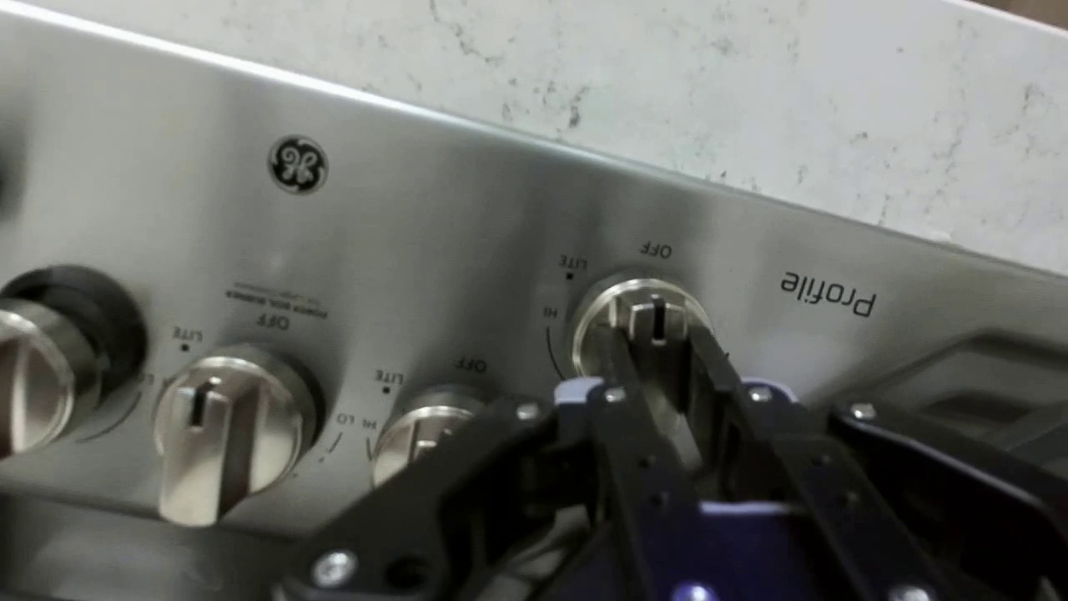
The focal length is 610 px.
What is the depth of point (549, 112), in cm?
18.6
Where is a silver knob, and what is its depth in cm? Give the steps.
Pixel: (50, 368)
Edge pixels: (50, 309), (50, 441)
Span in the image = 441 - 309 = 132 px
Actual span ≈ 3.6 cm
Distance = focal length × actual span / span in the image = 610 × 3.6 / 132 = 16.6 cm
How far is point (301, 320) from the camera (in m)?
0.19
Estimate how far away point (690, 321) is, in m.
0.17
